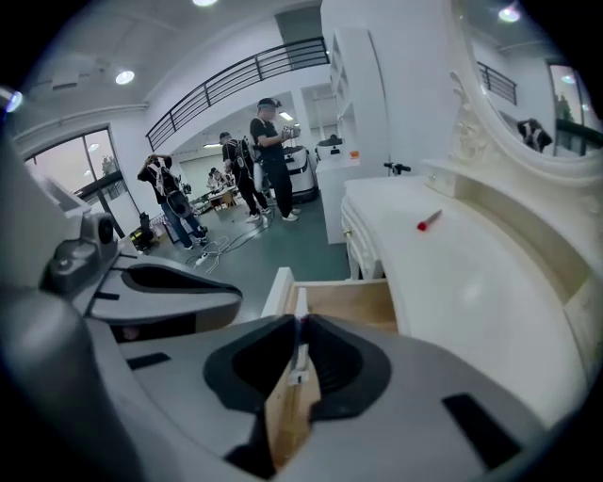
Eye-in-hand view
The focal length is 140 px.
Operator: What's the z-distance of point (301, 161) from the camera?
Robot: 2.395 metres
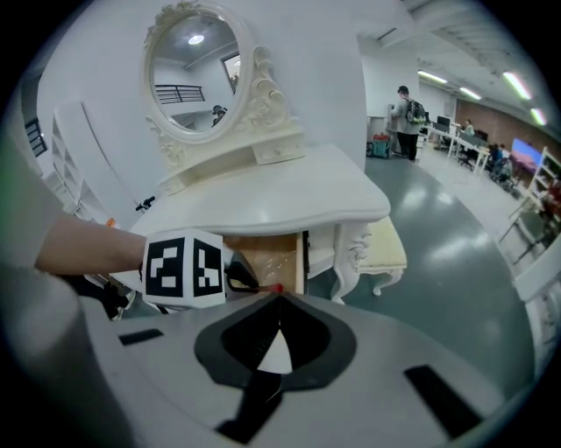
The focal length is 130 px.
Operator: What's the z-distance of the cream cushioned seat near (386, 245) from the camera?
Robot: 0.536 metres
